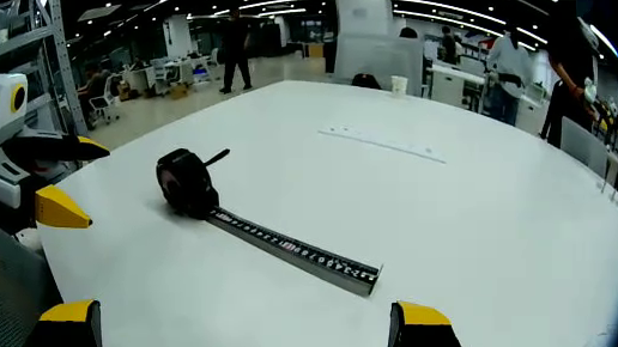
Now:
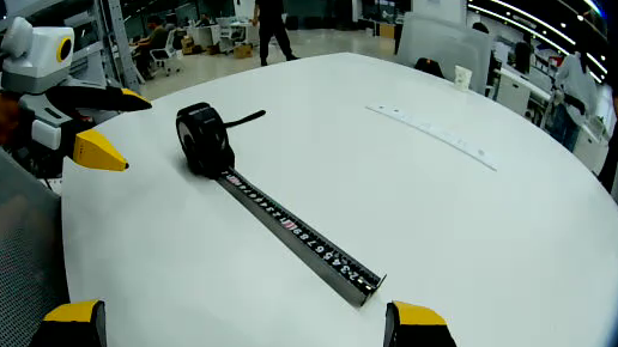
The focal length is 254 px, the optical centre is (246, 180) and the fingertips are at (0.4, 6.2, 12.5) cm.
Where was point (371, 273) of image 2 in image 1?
[369, 267]
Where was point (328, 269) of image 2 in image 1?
[333, 274]
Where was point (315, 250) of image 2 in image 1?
[318, 261]
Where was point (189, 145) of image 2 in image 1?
[174, 190]
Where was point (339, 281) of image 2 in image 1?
[344, 281]
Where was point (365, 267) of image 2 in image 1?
[363, 264]
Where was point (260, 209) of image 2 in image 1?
[257, 239]
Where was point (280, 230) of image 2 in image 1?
[281, 252]
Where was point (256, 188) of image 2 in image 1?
[247, 221]
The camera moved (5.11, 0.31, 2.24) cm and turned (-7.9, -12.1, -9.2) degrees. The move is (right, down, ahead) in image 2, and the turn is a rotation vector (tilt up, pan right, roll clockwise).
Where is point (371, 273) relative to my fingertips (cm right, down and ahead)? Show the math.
In image 1: (369, 267)
Lens distortion: noticeable, but triangulation still works here
Without the rotation = (369, 267) rotated by (7.9, 12.1, 9.2) degrees = (421, 262)
Shift in x = 421 − 371 = 50 px
Pixels from centre = 421 − 246 = 175 px
Depth = (focal length × move right − pixels from centre × move ahead) ÷ shift = (254 × 5.11 − 175 × 2.24) ÷ 50 = (1297.94 − 392) ÷ 50 = 905.94 ÷ 50 = 18.1 cm
Right of the camera ≈ 10.2 cm
Down from the camera ≈ 7.6 cm
From the fingertips = (right, down, depth) − fingertips = (10.2, 7.6, 18.1) − (0.4, 6.2, 12.5) = (9.8, 1.4, 5.6) cm
Would the fingertips close on that exact spot? no
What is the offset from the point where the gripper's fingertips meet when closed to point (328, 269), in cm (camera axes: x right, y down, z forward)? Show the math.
In image 1: (333, 274)
Lens distortion: small
Without the rotation = (333, 274) rotated by (7.9, 12.1, 9.2) degrees = (378, 260)
Shift in x = 378 − 328 = 50 px
Pixels from centre = 378 − 246 = 132 px
Depth = (focal length × move right − pixels from centre × move ahead) ÷ shift = (254 × 5.11 − 132 × 2.24) ÷ 50 = (1297.94 − 295.68) ÷ 50 = 1002.26 ÷ 50 = 20.0 cm
Right of the camera ≈ 7.1 cm
Down from the camera ≈ 7.6 cm
From the fingertips = (right, down, depth) − fingertips = (7.1, 7.6, 20.0) − (0.4, 6.2, 12.5) = (6.7, 1.4, 7.5) cm
Would the fingertips close on that exact spot? no
